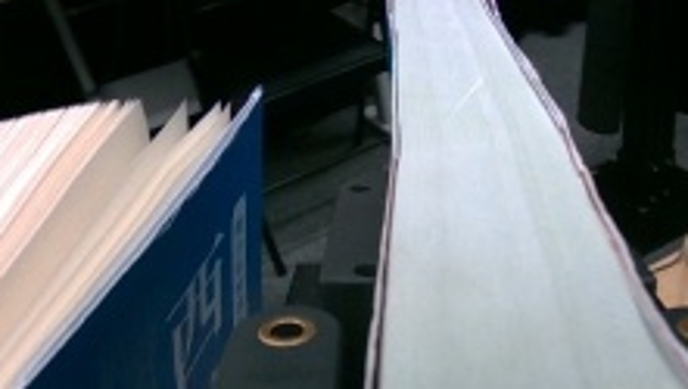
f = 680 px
Operator: Give me the range from the camera to pixel column 57, row 253. Reply in plain English.
Robot: Pixel column 57, row 253 is at a depth of 0.11 m.
Operator: depth from camera for pixel column 633, row 32
Reply in plain English.
Robot: The distance from the camera to pixel column 633, row 32 is 1.25 m.
Operator: Depth to pixel column 328, row 191, please. Reply in plain English.
Robot: The estimated depth of pixel column 328, row 191 from the camera is 1.83 m.
Operator: camera to pixel column 627, row 157 distance pls
Reply in plain English.
Robot: As far as I can tell, pixel column 627, row 157 is 1.39 m from the camera.
Operator: Which lies at the greater depth: pixel column 680, row 129 or pixel column 540, row 23? Reply in plain English.
Robot: For pixel column 680, row 129 versus pixel column 540, row 23, the deeper object is pixel column 540, row 23.
Operator: Estimate depth: pixel column 20, row 129. Reply in plain English.
Robot: From the lens, pixel column 20, row 129 is about 0.14 m away.
